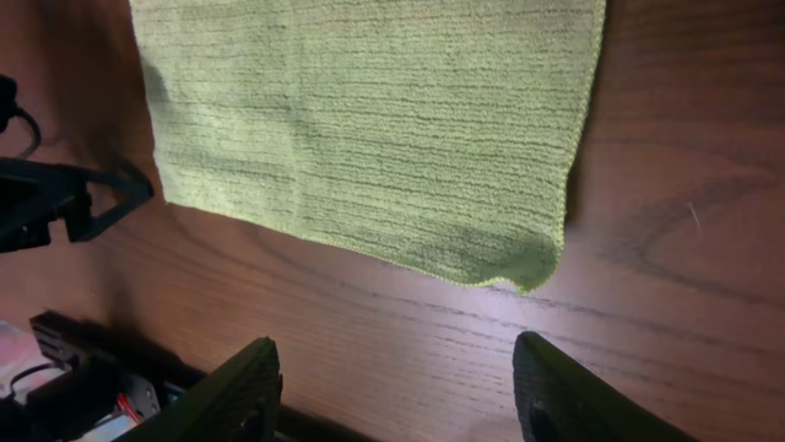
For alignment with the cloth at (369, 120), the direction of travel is left.
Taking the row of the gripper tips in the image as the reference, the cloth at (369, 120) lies above it.
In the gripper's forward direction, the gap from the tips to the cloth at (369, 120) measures 6 in.
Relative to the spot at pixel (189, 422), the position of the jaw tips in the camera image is higher.
